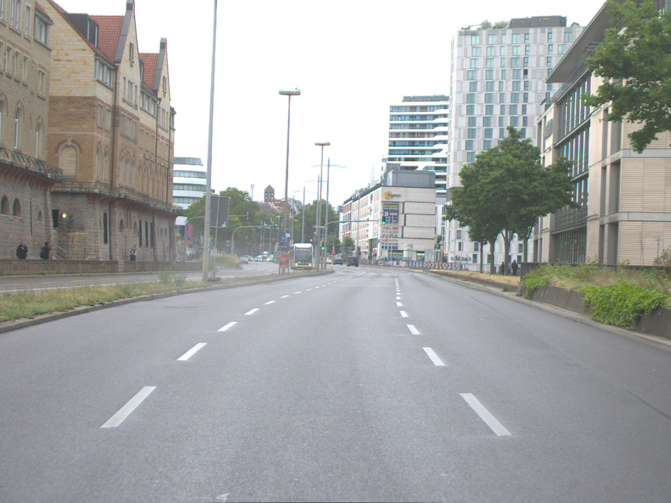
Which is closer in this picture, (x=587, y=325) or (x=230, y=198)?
(x=587, y=325)

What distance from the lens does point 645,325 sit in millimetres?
23469

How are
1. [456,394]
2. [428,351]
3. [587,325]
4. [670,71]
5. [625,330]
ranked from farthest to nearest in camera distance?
[670,71]
[587,325]
[625,330]
[428,351]
[456,394]

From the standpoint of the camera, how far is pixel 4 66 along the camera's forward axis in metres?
77.5

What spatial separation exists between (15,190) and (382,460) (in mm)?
72182

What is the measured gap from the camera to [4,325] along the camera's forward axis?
21.0 m

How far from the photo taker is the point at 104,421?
11.5 meters

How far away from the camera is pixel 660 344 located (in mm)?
20966

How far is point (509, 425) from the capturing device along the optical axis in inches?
460

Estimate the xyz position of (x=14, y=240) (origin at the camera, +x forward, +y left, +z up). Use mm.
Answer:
(79235, 17770, 598)

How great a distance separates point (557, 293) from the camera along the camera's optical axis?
3627 centimetres

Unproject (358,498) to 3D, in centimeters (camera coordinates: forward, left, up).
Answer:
(840, -14, -143)

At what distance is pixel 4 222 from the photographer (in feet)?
254

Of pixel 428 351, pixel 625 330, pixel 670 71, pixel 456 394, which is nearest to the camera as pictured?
pixel 456 394

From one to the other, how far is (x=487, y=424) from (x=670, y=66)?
25727 mm

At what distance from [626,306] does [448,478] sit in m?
16.5

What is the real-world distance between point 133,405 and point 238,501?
4.50m

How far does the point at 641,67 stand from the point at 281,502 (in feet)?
96.3

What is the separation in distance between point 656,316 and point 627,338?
0.85m

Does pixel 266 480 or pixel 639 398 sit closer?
pixel 266 480

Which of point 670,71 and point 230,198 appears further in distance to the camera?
point 230,198

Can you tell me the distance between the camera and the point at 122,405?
1259 centimetres

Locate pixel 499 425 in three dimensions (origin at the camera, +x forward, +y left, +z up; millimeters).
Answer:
(11659, -1325, -1400)
